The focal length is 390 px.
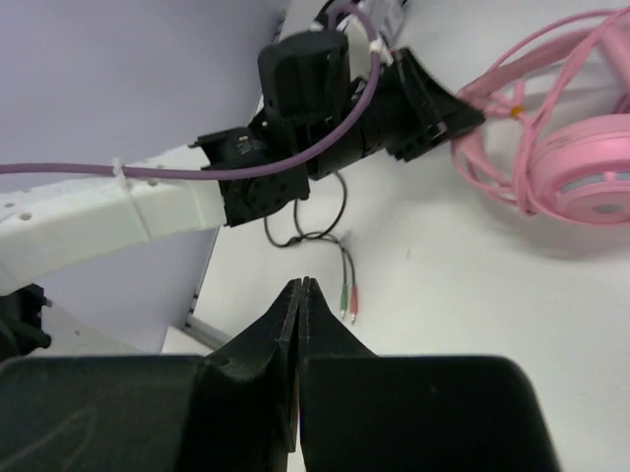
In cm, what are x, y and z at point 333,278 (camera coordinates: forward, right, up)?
(53.1, 2.2, -5.4)

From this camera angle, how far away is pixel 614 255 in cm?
32.6

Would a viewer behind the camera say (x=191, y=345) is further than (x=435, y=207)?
Yes

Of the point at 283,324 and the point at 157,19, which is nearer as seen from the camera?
the point at 283,324

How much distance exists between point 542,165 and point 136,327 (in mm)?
717

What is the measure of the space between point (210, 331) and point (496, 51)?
23.80 inches

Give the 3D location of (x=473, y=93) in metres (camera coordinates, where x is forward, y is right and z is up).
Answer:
(0.399, 0.162, 0.150)

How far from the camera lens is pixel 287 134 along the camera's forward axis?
1.036ft

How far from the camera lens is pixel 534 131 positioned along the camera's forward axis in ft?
0.990

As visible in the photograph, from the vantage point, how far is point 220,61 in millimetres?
803

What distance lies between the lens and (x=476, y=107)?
0.403m

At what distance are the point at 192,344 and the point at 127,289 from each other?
0.158 m

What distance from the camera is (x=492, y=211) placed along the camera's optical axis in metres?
0.407

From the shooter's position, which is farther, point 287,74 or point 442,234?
point 442,234

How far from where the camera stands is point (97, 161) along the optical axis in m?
0.665

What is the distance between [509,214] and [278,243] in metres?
0.350

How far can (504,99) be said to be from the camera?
1.349 feet

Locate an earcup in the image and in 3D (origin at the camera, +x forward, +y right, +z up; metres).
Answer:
(581,167), at (0.270, 0.186, 0.050)
